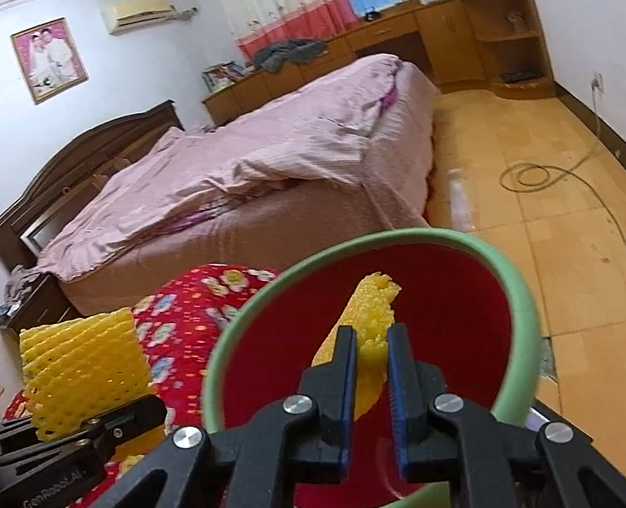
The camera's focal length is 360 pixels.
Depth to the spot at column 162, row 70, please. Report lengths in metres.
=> 3.04 m, roughly.
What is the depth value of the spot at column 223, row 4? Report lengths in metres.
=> 3.05 m, roughly.
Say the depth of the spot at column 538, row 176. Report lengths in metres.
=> Somewhere near 1.24 m.
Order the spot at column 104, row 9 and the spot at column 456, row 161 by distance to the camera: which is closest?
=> The closer one is the spot at column 456, row 161.
